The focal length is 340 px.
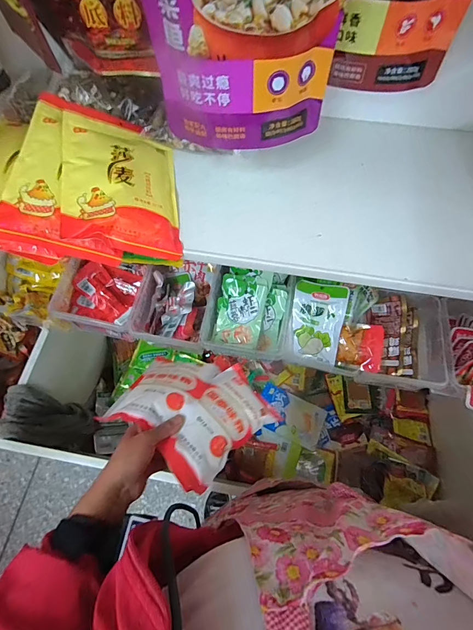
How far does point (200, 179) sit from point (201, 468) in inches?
15.61

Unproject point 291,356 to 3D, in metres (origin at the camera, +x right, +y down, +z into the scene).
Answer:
(0.107, 0.082, 0.656)

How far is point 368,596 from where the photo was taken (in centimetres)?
19.4

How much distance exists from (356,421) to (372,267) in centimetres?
92.4

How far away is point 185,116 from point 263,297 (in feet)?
1.09

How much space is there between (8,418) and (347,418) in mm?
1037

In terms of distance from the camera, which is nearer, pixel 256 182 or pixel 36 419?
pixel 256 182

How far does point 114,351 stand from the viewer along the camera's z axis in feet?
3.99

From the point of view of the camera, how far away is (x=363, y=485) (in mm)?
1083

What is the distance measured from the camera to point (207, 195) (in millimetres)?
486

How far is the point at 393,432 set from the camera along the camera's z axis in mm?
1191

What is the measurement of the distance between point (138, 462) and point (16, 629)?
160 mm

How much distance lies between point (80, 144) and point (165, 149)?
4.82 inches

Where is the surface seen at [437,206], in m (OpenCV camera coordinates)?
(0.280, -0.151, 0.468)

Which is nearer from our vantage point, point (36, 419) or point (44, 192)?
point (44, 192)

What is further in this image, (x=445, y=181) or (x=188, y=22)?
(x=445, y=181)

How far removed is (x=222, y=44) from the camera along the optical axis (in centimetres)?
33.6

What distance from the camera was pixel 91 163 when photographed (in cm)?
42.9

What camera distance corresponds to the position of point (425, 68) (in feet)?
1.40

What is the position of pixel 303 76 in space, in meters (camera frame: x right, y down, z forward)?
(0.076, -0.269, 0.379)

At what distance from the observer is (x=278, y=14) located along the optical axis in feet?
1.04

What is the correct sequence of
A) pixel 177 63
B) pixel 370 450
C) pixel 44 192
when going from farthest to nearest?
pixel 370 450, pixel 44 192, pixel 177 63

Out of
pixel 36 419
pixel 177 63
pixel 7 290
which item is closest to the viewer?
pixel 177 63
